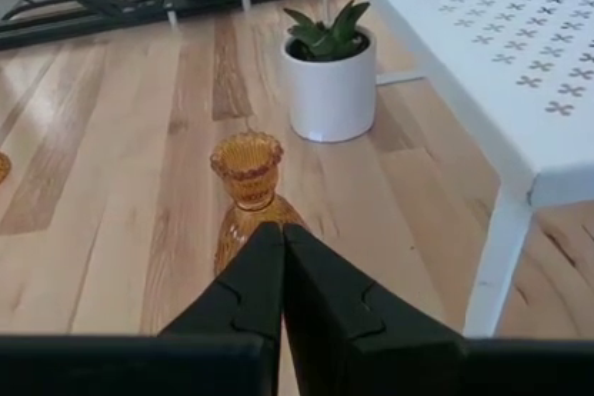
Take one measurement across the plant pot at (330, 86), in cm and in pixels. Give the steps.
Physical size ≈ 6.6 cm
Edge pixels: (289, 93), (374, 81)
Size in the image = √((374 - 289)² + (93 - 81)²) = 86 px
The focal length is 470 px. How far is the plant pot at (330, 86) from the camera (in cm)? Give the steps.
Distance from the camera = focal length · physical size / size in the image = 470 · 6.6 / 86 = 36.1 cm
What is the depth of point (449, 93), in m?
0.158
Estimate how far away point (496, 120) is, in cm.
13.2
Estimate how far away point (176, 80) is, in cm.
51.6
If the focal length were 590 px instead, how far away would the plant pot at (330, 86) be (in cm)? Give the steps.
Distance from the camera = focal length · physical size / size in the image = 590 · 6.6 / 86 = 45.3 cm
